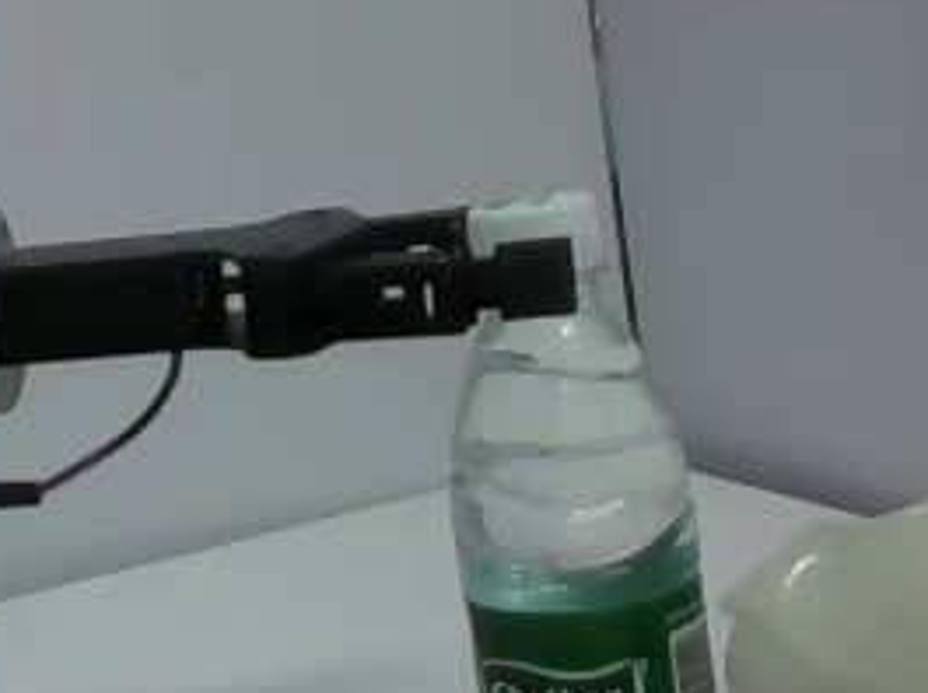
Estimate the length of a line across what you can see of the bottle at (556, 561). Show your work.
Physical size ~ 5.6 cm
Edge pixels: (463, 573), (693, 545)
Apparent size = sqrt((693 - 463)**2 + (573 - 545)**2) = 232 px
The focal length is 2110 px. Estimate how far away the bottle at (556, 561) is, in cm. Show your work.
Depth = focal length * physical size / apparent size = 2110 * 5.6 / 232 = 50.9 cm
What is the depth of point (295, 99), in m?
0.945
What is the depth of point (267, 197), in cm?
94.5
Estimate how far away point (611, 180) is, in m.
0.999
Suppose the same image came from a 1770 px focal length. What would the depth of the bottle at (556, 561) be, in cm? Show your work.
Depth = focal length * physical size / apparent size = 1770 * 5.6 / 232 = 42.7 cm
